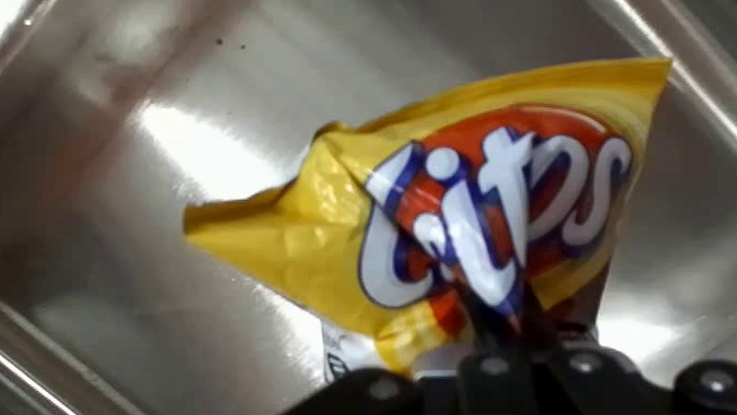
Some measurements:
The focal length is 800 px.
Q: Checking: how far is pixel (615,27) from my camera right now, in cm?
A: 32
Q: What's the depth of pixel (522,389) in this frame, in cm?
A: 12
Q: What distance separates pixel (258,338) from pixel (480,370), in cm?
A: 29
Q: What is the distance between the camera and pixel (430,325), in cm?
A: 15
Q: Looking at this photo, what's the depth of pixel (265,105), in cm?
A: 34
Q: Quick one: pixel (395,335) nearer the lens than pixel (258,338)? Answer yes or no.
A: Yes
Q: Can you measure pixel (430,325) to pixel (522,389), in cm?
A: 4
